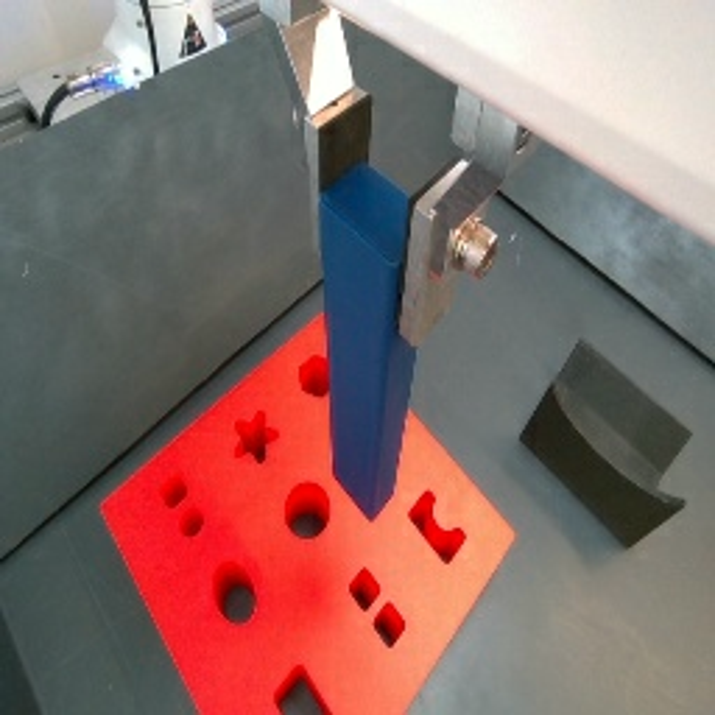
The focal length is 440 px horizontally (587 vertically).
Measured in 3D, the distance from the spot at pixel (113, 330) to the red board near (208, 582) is 19 cm.
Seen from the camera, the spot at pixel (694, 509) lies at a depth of 42 cm.
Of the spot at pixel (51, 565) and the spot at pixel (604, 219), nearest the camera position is the spot at pixel (51, 565).
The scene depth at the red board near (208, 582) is 31 cm.
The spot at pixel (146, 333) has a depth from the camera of 40 cm.
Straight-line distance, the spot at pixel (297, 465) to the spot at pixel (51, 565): 21 cm.
